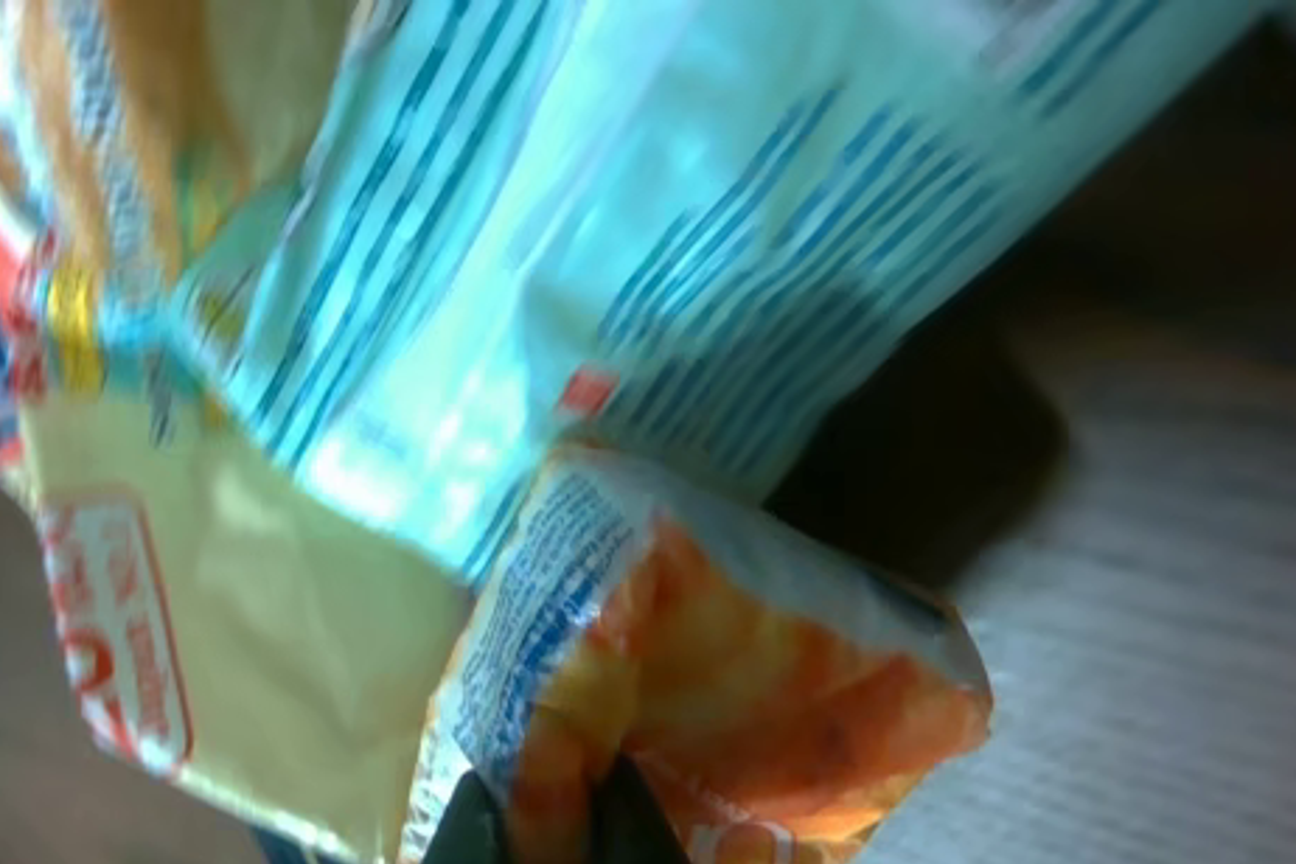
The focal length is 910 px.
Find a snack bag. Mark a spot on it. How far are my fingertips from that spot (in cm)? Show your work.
Where the fingertips would meet: at (520, 835), depth ≈ 9.5 cm
Snack bag: at (683, 640), depth ≈ 8.1 cm
Ahead = object depth − fingertip depth = 8.1 − 9.5 = -1.4 cm
Right of the fingertips ≈ 1.5 cm
Down from the fingertips ≈ -2.2 cm
Distance = √(ahead² + right² + down²) = √((-1.4)² + 1.5² + (-2.2)²) = 3.0 cm
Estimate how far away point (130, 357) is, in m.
0.112
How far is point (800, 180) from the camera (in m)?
0.078
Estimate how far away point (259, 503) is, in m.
0.121
